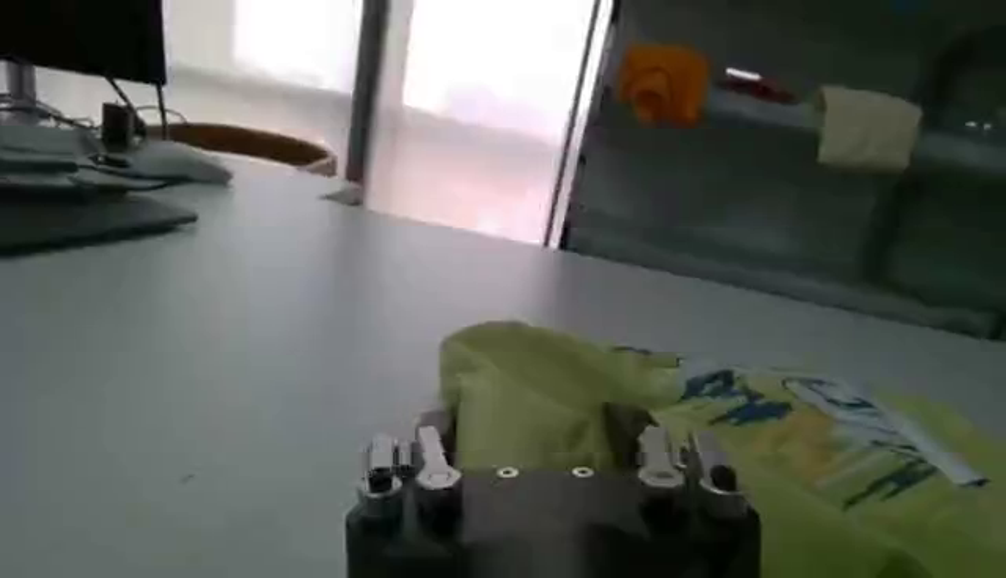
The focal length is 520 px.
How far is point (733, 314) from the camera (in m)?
0.515
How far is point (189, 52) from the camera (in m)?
1.741
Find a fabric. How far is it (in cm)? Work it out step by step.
Pixel: (871, 121)
Opposite edges: (822, 124), (917, 139)
Span in pixels = √((917 - 822)² + (139 - 124)²) = 96 px
Real span ≈ 20.4 cm
Depth = focal length × real span / span in pixels = 520 × 20.4 / 96 = 110.5 cm
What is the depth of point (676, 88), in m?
1.073
